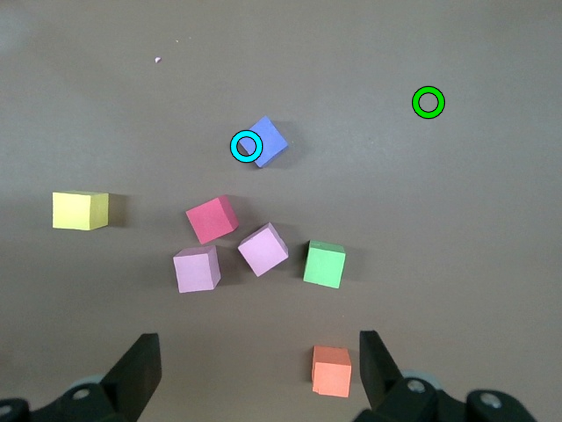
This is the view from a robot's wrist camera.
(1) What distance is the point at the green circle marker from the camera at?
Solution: approx. 572 mm
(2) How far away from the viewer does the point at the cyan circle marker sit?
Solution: approx. 537 mm
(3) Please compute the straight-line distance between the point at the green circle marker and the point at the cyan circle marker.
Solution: approx. 316 mm
